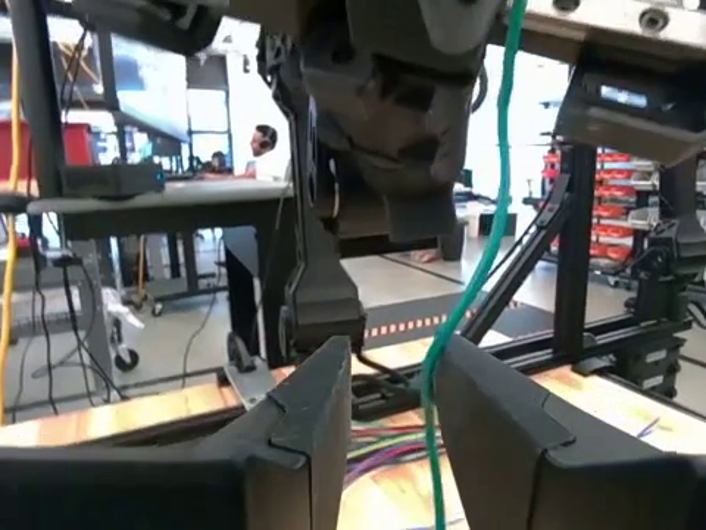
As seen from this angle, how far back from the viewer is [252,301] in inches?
54.10

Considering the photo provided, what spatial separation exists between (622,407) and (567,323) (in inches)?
5.25

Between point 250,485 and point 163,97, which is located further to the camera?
point 163,97

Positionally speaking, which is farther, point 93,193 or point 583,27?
point 93,193

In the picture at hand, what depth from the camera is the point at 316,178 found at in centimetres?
26.4

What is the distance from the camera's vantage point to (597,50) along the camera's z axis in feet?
0.42

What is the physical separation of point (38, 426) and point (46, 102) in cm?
49.8

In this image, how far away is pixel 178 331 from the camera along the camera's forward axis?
2.88 m

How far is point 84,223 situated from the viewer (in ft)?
2.39

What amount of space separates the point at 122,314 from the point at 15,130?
4.819ft

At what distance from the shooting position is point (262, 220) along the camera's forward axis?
33.13 inches

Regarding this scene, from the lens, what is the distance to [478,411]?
8.0 cm

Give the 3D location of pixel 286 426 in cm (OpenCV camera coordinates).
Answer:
(-0.9, 2.1, 6.3)

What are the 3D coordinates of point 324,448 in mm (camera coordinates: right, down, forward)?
(-4, 27, 70)

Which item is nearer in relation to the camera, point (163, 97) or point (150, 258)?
point (163, 97)

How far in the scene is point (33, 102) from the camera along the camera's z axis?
734 mm

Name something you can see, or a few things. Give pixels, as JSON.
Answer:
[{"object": "strand", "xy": [511, 55]}]

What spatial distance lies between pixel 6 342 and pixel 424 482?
716 mm
